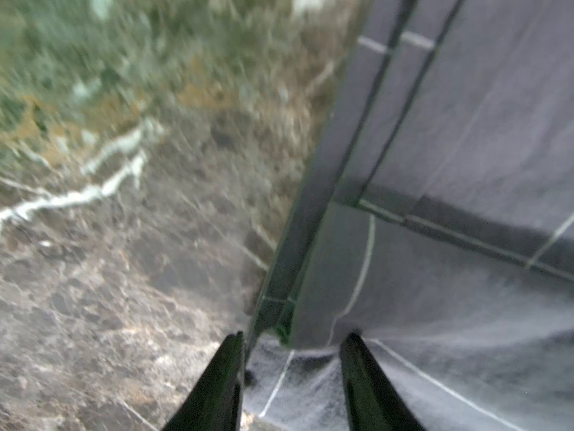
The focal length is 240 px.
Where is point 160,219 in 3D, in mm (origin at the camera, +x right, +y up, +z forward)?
(-49, -2, 96)

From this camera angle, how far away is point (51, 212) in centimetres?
10.6

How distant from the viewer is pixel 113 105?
8.3cm

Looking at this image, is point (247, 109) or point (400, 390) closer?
point (247, 109)

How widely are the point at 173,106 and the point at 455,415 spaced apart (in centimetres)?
15.7

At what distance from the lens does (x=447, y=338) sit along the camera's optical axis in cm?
8.5

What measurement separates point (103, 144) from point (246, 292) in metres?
0.074

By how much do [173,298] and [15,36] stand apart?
0.331ft

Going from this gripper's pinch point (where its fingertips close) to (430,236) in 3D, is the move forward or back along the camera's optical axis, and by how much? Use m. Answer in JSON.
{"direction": "back", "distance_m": 0.021}

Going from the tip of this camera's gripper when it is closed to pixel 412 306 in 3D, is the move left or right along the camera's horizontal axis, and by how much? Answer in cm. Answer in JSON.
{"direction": "right", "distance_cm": 3.8}

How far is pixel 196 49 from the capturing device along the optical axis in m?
0.071

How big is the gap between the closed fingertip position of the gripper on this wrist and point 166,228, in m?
0.068

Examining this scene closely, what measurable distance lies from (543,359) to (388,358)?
51mm

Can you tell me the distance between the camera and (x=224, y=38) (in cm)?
6.9

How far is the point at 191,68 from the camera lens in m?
0.073

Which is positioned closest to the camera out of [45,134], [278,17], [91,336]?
[278,17]

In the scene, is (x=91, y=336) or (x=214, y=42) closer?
(x=214, y=42)

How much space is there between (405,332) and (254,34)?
0.103 metres

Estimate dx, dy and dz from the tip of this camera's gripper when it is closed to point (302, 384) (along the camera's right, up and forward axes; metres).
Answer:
(0.003, -0.021, 0.012)

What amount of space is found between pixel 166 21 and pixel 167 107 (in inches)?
0.88

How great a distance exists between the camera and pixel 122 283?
114 mm

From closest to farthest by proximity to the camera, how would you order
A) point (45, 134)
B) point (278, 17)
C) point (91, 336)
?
point (278, 17)
point (45, 134)
point (91, 336)

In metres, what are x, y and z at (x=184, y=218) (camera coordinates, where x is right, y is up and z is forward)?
(-0.039, -0.001, 0.094)

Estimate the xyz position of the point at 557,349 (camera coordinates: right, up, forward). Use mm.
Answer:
(90, -42, 77)

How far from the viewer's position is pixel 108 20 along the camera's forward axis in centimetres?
7.3

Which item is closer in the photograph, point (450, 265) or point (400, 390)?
point (450, 265)

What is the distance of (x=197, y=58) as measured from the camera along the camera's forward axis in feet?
0.236
